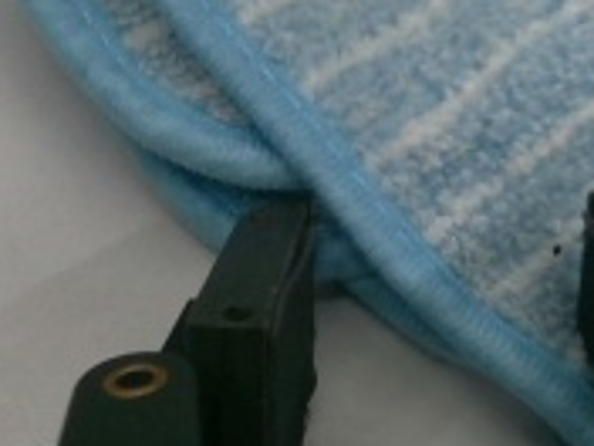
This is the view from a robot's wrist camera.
- depth at the point at (72,99): 12.6 centimeters
- the point at (450,292) depth value: 10.4 centimeters
- viewer distance to the point at (399,413): 10.9 centimeters
- distance the point at (72,99) to the point at (200,177): 2.8 centimeters
